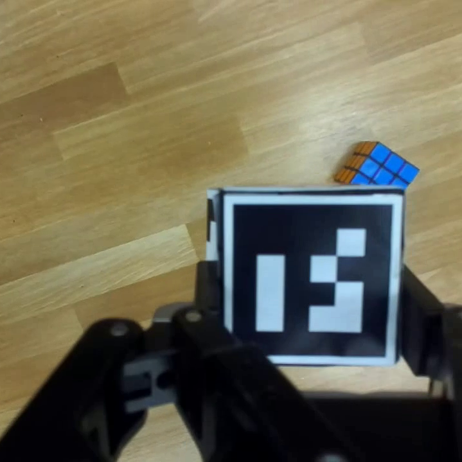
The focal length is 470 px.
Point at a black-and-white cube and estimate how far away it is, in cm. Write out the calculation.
Location: (309, 241)
Opposite edges: (222, 276), (399, 276)
Apparent size = 399 − 222 = 177 px
Real size ≈ 5.5 cm
Depth = focal length × real size ÷ apparent size = 470 × 5.5 ÷ 177 = 14.6 cm
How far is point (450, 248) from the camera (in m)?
0.307
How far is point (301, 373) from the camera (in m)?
0.326
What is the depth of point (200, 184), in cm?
30.1
